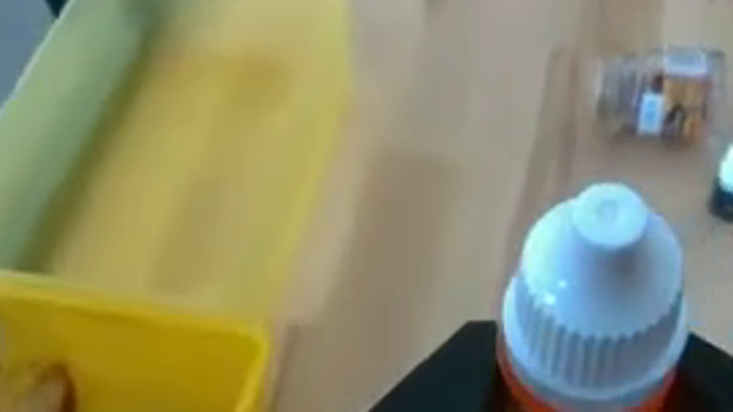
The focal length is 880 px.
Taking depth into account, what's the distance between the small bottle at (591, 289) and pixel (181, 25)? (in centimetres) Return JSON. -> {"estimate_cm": 43.5}
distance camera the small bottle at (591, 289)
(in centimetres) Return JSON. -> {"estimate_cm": 6.6}
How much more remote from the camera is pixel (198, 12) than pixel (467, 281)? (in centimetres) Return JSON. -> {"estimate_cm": 8.2}
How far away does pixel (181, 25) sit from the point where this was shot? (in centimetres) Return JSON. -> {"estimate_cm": 47.5}
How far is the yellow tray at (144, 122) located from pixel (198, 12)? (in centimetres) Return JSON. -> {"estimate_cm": 6.3}
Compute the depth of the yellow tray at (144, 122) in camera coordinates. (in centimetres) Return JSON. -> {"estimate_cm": 46.1}
